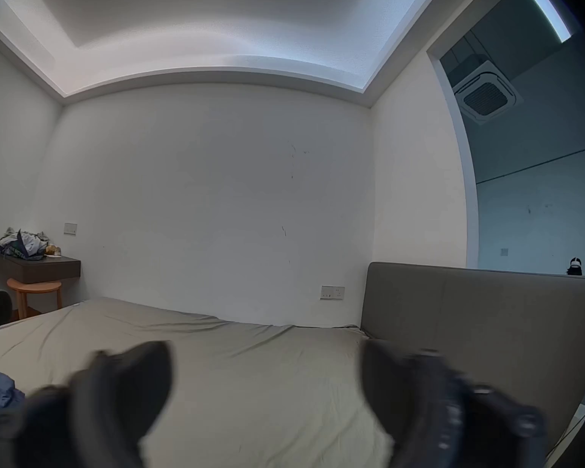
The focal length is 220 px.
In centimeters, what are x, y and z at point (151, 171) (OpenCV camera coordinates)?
(-102.7, -48.0, 131.9)

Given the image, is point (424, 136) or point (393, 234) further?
point (393, 234)

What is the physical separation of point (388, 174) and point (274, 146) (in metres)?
0.855

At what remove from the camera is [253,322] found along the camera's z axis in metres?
1.368

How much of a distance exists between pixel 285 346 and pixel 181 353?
0.543m

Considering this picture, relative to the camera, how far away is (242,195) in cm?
142.9

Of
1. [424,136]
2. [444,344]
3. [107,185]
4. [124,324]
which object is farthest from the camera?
[107,185]

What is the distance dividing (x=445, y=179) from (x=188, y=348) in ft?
4.936

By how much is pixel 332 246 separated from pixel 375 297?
18.41 inches

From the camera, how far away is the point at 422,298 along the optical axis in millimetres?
902

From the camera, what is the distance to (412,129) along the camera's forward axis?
1162 mm

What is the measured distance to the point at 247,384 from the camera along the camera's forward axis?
645 mm

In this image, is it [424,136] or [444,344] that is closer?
[444,344]

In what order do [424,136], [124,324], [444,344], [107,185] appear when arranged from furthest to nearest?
[107,185]
[424,136]
[124,324]
[444,344]

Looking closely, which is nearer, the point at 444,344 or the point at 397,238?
the point at 444,344

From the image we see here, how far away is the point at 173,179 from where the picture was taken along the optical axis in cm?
134.6

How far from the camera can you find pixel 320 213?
1518mm

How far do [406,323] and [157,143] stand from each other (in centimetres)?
203.7

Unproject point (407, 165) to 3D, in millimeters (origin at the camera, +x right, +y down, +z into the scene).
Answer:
(744, -440, 1222)

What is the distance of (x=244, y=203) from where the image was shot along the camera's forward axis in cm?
142.7

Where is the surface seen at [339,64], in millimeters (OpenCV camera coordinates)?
(475, -1562, 1565)

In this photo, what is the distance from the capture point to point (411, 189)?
3.908ft

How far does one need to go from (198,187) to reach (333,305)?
1.271 m
